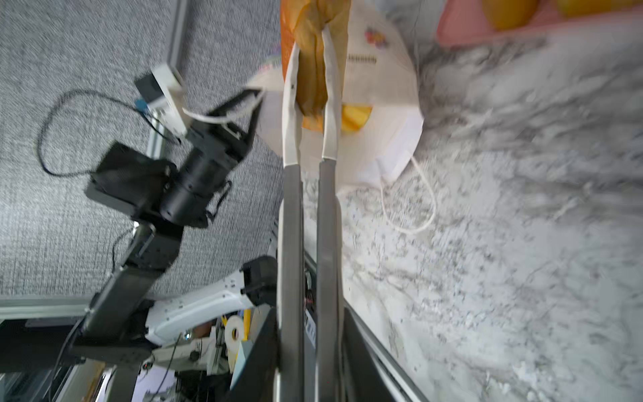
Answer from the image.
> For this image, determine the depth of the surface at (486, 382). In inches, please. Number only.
8.7
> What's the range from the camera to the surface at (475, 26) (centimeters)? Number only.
28.9
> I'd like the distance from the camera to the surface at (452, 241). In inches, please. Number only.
10.7
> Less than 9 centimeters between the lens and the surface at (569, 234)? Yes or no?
No.
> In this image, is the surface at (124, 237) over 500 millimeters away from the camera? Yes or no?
Yes.
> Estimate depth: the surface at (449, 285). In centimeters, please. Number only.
26.6
